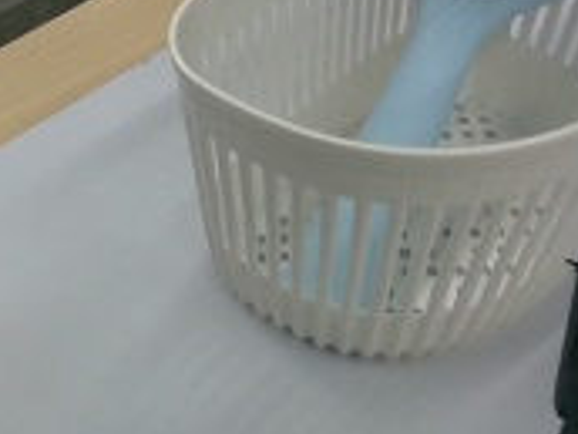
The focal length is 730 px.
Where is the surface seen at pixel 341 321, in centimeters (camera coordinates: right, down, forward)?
(1.5, 3.2, 23.1)

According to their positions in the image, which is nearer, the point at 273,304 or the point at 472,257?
the point at 472,257

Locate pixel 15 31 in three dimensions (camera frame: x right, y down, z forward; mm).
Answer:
(-617, -420, 1567)

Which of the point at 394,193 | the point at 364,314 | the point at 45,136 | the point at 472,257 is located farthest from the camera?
the point at 45,136

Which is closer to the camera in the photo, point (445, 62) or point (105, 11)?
point (445, 62)

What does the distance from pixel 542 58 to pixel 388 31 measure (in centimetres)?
5.8

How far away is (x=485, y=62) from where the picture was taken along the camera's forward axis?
1.048 feet

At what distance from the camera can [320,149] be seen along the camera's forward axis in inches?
6.90

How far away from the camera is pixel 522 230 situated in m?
0.198

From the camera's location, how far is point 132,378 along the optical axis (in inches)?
9.55

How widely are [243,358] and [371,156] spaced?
10.5 centimetres

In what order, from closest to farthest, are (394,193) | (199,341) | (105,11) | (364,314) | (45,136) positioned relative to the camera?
(394,193), (364,314), (199,341), (45,136), (105,11)

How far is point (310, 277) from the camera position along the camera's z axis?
0.724ft

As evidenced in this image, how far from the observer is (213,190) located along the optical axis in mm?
217

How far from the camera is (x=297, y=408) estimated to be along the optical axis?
23.7 centimetres

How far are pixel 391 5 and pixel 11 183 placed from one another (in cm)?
17.1

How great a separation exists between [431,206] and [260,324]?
96 mm

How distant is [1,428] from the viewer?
228mm

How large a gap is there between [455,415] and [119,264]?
12.9cm

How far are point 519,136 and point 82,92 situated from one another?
0.691 ft

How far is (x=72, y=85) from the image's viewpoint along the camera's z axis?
14.88 inches

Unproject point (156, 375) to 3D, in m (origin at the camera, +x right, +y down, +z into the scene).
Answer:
(-0.045, 0.054, 0.243)

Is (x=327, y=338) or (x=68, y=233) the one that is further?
(x=68, y=233)
